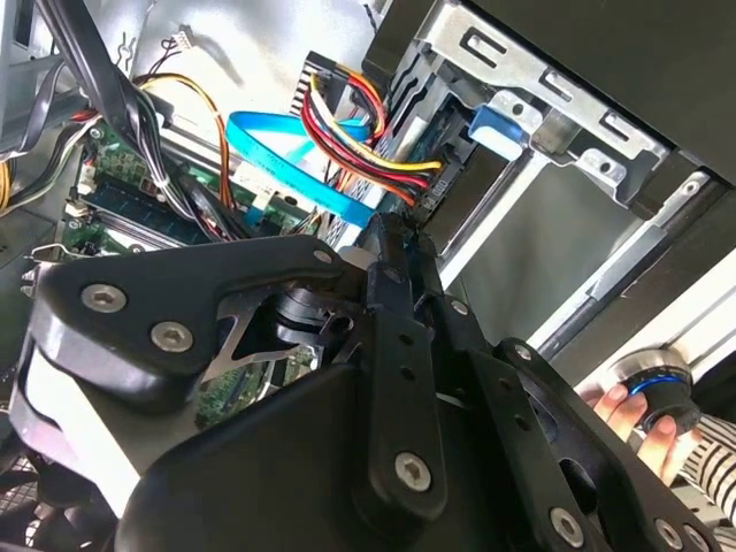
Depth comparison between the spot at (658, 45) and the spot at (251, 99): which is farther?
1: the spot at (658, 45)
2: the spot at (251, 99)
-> 2
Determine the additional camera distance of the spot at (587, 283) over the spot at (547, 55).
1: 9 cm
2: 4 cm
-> 2
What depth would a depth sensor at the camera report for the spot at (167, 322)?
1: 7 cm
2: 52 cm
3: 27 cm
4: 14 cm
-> 1
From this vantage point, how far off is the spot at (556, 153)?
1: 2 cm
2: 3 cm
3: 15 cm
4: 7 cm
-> 3
